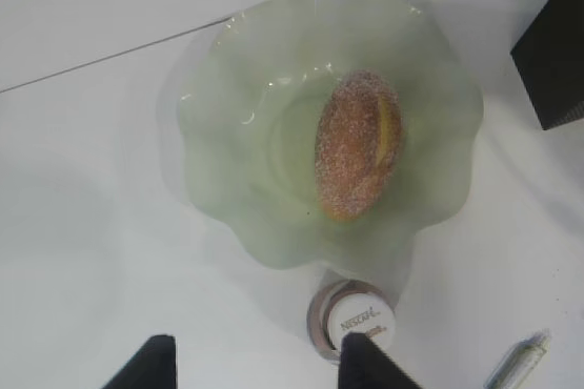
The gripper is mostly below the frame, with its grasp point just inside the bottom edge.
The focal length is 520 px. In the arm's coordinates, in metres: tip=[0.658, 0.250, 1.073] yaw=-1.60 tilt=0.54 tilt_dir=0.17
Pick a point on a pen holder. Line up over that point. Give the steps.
Pen holder: at (547, 55)
Where the gripper would land: (295, 335)
Error right in the image: about 0.181 m
Error up in the image: about 0.201 m
Image right, in the arm's axes = (cos(yaw), sin(yaw)) = (cos(-1.60), sin(-1.60)) = (-0.029, -1.000)
Image up, in the arm's axes = (-sin(yaw), cos(yaw)) = (1.000, -0.029)
Move = error right * image right + error up * image up = 0.181 * (-0.029, -1.000) + 0.201 * (1.000, -0.029) = (0.196, -0.187) m
New position = tip + move = (0.658, 0.250) + (0.196, -0.187) = (0.854, 0.063) m
Distance to move = sqrt(0.196^2 + (-0.187)^2) = 0.271 m
Lined up to begin with (within 0.02 m)? 0.271 >= 0.02, so no
